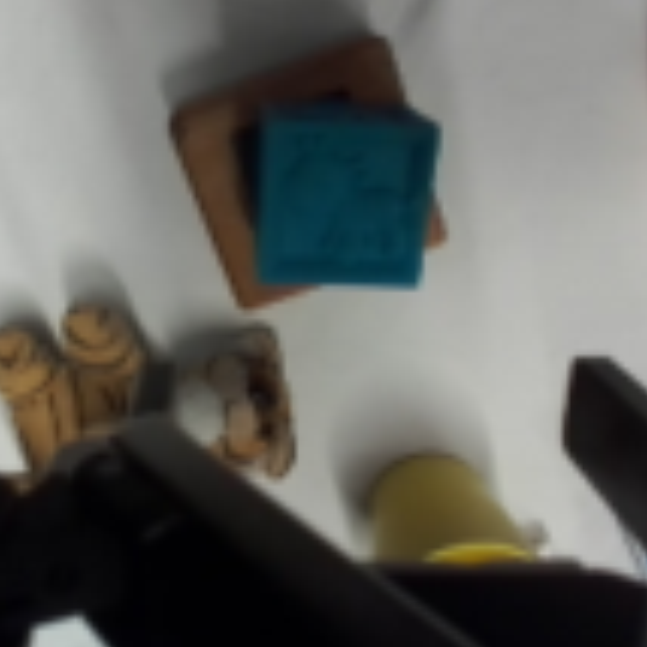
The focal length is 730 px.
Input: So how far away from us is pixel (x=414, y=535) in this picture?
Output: About 0.318 meters.
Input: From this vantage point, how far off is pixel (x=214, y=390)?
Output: About 0.298 meters.
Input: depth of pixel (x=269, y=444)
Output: About 0.314 meters.
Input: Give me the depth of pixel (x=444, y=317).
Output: About 0.347 meters.
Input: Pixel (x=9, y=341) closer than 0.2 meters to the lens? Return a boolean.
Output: False
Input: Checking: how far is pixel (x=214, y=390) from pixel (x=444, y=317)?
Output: About 0.115 meters.
